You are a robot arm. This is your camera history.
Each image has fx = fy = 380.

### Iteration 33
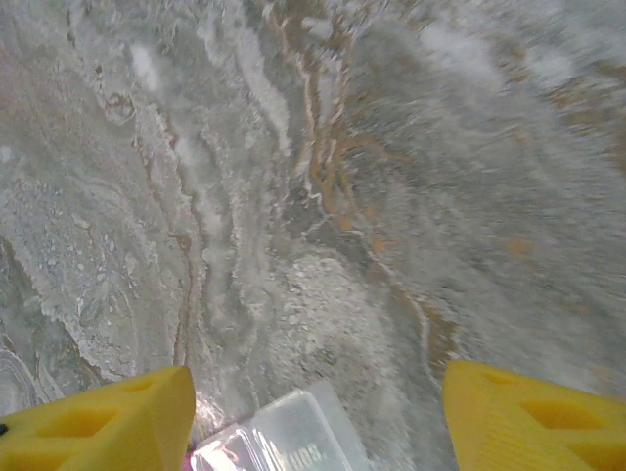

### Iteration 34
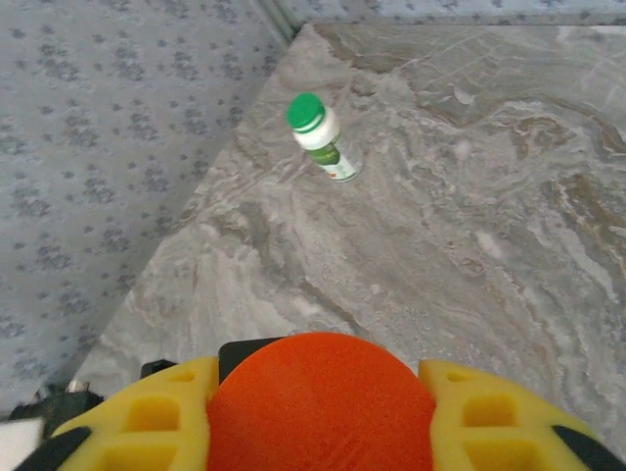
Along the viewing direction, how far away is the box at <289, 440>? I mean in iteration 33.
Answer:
About 15.4 centimetres
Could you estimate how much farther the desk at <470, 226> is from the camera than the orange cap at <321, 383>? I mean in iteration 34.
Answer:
About 28.8 centimetres
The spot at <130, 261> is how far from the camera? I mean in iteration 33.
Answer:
About 19.2 centimetres
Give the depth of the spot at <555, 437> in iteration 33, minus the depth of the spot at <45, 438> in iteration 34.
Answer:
-3.7 centimetres
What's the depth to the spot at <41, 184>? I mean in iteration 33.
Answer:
About 22.1 centimetres
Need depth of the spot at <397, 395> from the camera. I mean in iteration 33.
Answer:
About 14.1 centimetres
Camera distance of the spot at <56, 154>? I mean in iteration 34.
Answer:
About 51.2 centimetres
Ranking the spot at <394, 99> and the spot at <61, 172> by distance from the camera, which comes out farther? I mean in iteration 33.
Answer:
The spot at <61, 172>
